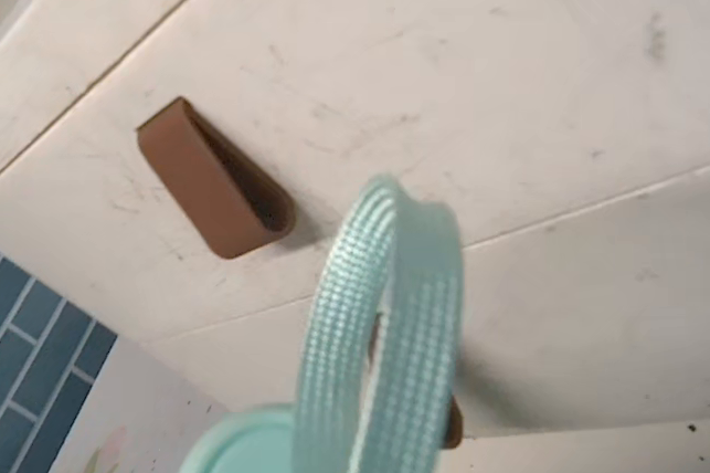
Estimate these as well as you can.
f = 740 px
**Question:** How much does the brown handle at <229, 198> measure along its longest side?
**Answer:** Around 3.6 cm long.

